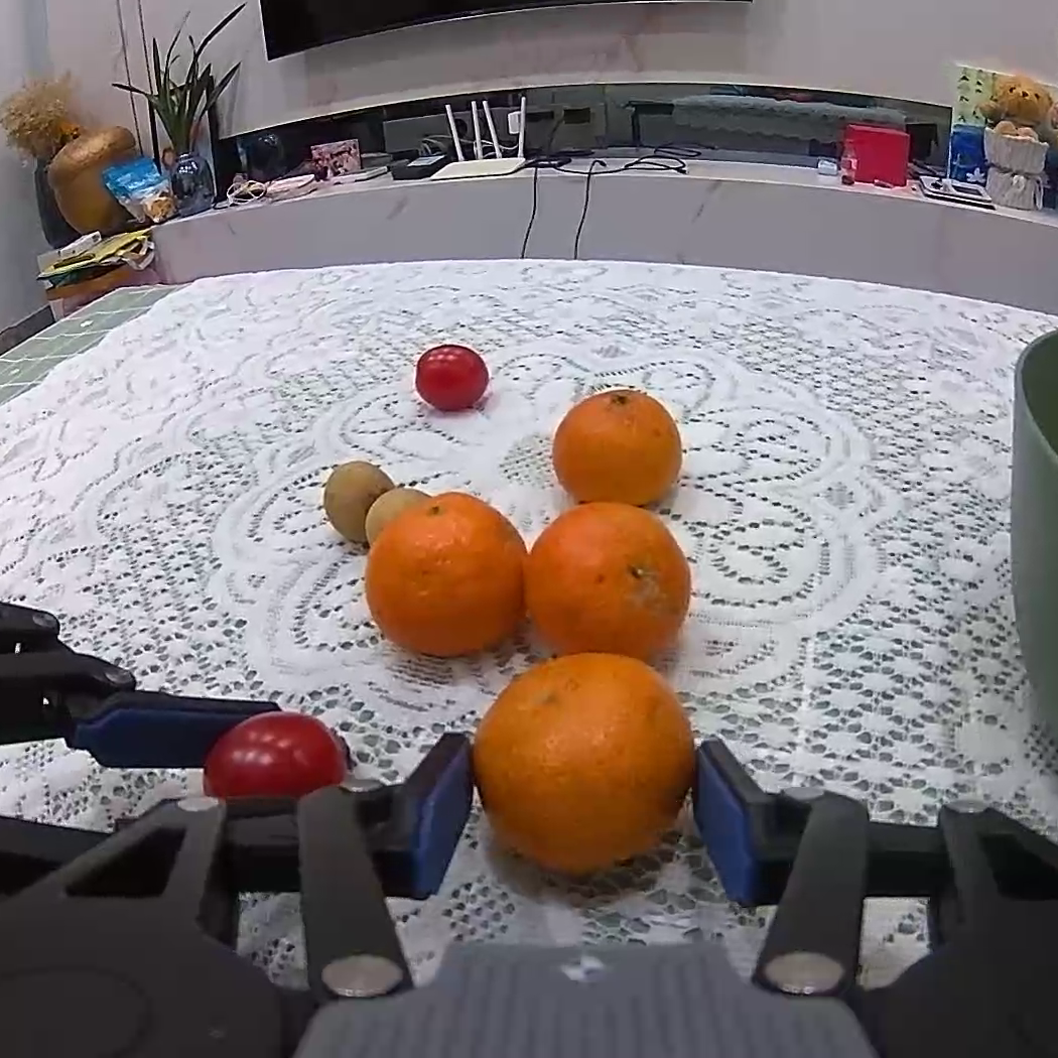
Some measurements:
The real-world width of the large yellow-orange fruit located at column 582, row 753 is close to 4.1 centimetres.
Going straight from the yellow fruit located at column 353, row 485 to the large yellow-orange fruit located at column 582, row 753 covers 15.3 centimetres.
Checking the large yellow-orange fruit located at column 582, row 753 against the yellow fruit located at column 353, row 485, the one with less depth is the large yellow-orange fruit.
